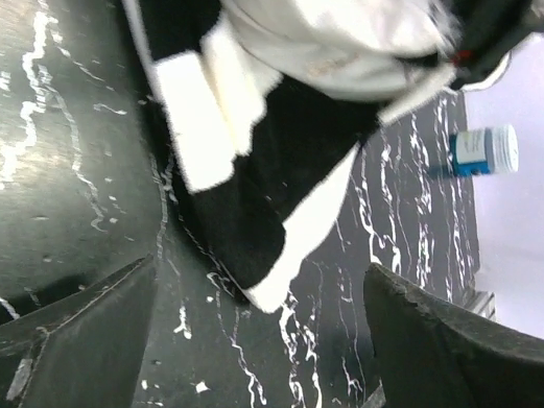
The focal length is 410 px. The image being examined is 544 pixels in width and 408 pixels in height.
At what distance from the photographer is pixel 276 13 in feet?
0.60

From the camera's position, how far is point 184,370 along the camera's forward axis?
0.625ft

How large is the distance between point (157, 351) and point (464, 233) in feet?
1.75

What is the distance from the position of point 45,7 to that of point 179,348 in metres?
0.15

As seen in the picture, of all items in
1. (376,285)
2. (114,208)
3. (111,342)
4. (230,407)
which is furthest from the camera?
(230,407)

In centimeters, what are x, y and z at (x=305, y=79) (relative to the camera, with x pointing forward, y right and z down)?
(23.3, 1.9, -7.0)

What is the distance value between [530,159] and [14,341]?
0.74 m

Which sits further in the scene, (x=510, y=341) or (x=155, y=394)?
(x=155, y=394)

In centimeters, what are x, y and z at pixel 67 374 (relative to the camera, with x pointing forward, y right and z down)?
(8.3, -4.3, 3.6)

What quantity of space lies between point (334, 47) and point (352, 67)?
1.9cm

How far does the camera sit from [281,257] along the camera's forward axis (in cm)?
22.7

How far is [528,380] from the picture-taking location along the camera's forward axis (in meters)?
0.06

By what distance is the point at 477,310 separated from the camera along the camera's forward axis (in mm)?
641

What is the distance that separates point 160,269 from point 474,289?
58.9 cm

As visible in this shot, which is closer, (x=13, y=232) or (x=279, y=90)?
(x=13, y=232)

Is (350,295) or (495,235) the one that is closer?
(350,295)

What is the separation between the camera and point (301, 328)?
267mm

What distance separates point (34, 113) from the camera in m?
0.15

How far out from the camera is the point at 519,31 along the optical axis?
17.7 centimetres

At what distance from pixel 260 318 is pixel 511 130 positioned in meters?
0.48

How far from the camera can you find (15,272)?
0.14 metres

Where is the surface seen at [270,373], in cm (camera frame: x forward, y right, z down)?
(23.9, -0.1, 10.1)

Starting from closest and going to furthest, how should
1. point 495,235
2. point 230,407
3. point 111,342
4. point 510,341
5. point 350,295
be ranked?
point 510,341
point 111,342
point 230,407
point 350,295
point 495,235
